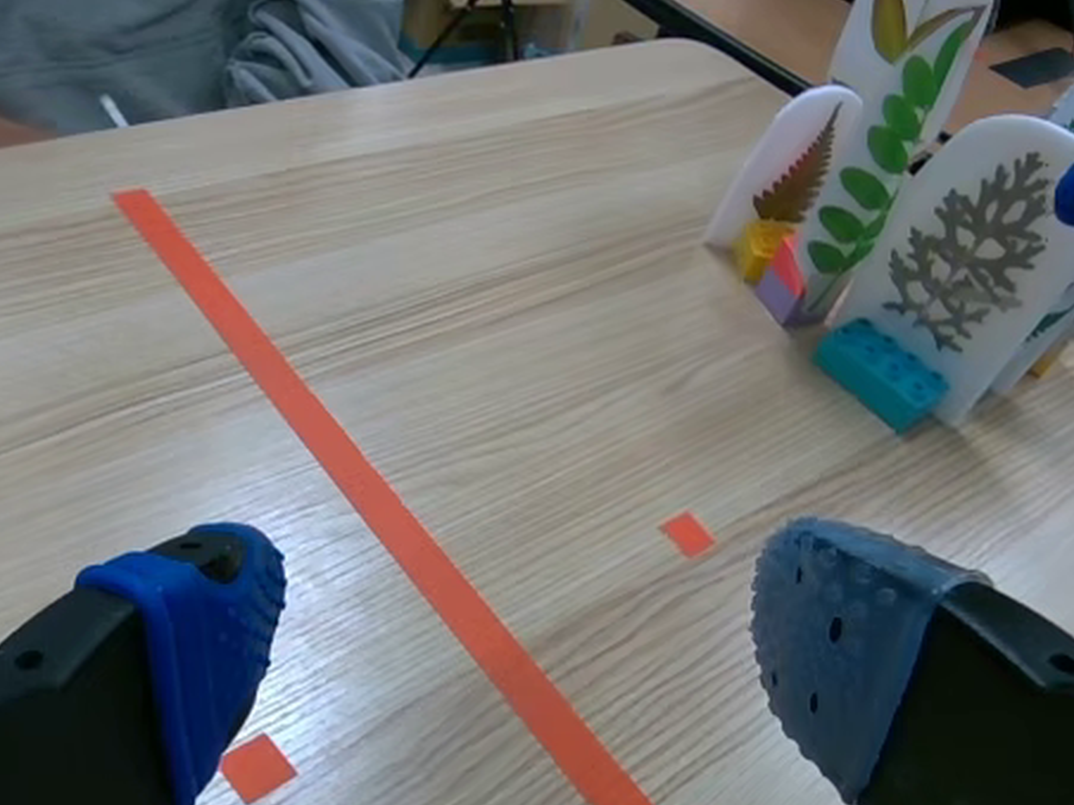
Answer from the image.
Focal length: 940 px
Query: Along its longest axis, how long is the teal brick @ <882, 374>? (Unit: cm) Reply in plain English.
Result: The physical length of the teal brick @ <882, 374> comes to roughly 7.1 centimeters.
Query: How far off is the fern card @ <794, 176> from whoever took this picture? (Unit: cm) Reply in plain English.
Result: The camera sees the fern card @ <794, 176> at a depth of 52.6 centimeters.
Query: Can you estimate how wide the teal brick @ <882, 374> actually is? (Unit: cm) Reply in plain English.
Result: A grasp on the teal brick @ <882, 374> requires a jaw opening of about 3.7 centimeters.
